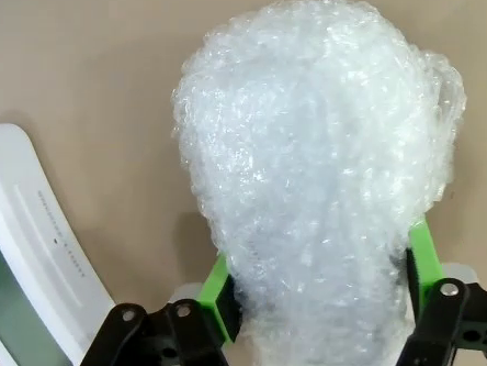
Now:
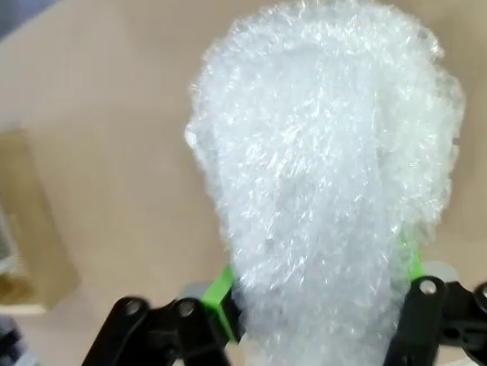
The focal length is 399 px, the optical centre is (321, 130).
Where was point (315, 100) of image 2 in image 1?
moved
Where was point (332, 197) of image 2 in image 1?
moved
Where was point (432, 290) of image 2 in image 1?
on the gripper
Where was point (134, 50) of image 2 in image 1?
out of view
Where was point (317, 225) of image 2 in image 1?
moved
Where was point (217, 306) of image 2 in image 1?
on the gripper
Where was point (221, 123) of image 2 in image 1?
moved
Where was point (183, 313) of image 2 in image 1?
on the gripper
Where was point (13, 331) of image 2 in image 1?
out of view
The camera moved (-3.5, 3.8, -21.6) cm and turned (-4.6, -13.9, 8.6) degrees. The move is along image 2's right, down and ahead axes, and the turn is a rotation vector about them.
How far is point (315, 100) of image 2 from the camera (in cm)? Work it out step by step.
Same point in image 1: it moved, so can't triangulate
Depth by eye ≈ 10.0 cm
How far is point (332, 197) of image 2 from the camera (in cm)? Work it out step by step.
Same point in image 1: it moved, so can't triangulate
Depth by eye ≈ 10.3 cm
